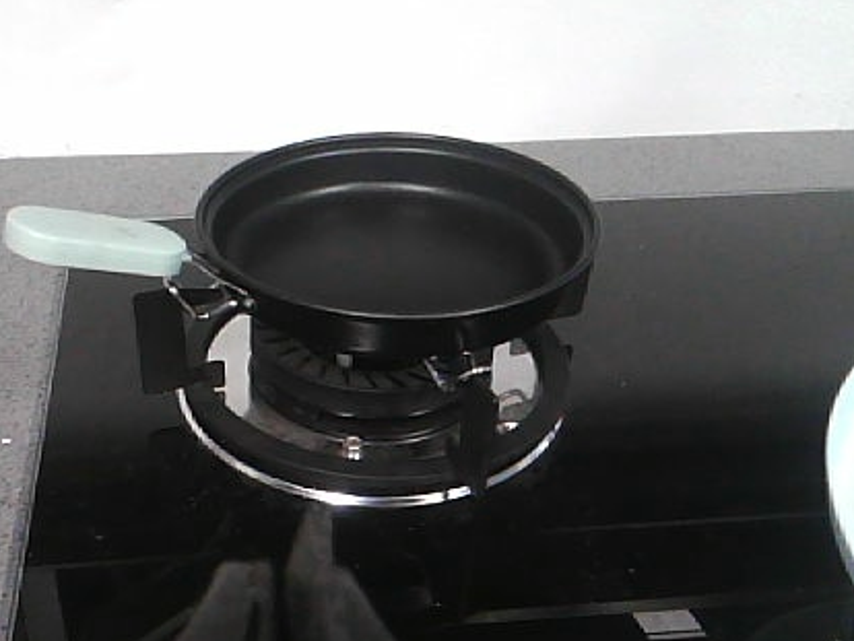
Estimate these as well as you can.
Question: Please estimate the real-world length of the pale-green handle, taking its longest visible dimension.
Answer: about 6.3 cm

